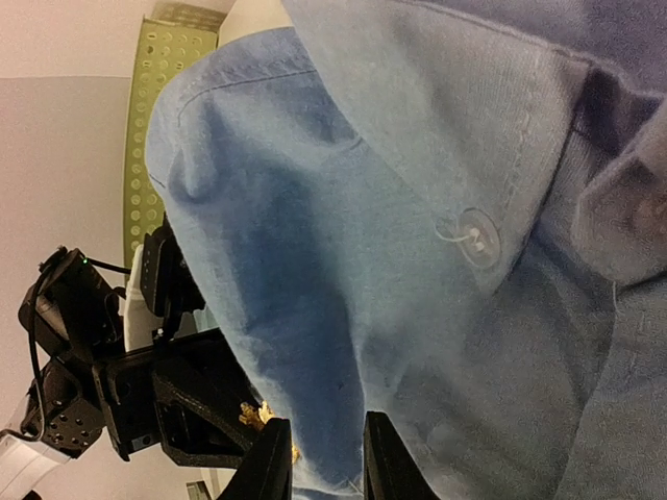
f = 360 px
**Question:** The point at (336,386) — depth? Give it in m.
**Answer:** 0.114 metres

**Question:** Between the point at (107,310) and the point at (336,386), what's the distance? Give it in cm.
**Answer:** 18.7 centimetres

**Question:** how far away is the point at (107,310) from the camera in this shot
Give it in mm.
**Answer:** 217 millimetres

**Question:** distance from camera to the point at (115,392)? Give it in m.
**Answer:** 0.153 metres

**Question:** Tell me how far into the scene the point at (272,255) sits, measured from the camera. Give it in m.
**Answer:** 0.117 metres

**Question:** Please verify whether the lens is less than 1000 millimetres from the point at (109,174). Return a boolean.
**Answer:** True

